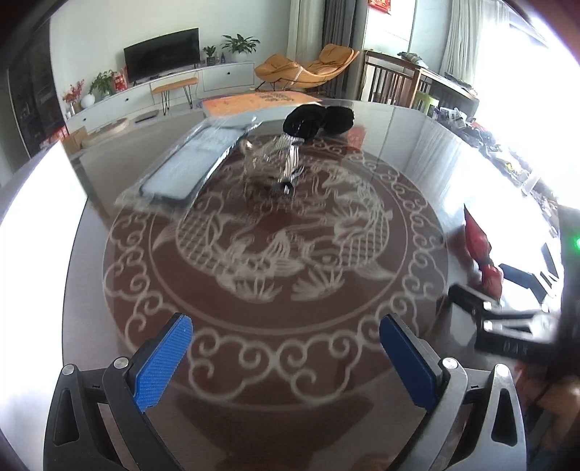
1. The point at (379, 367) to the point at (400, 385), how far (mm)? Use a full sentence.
A straight line from the point at (379, 367) to the point at (400, 385) would be 22 millimetres long.
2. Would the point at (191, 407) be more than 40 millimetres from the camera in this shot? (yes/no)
yes
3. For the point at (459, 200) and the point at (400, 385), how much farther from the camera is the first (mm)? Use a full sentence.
The point at (459, 200) is more remote from the camera than the point at (400, 385) by 132 millimetres.
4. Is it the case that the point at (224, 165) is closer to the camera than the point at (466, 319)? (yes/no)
no
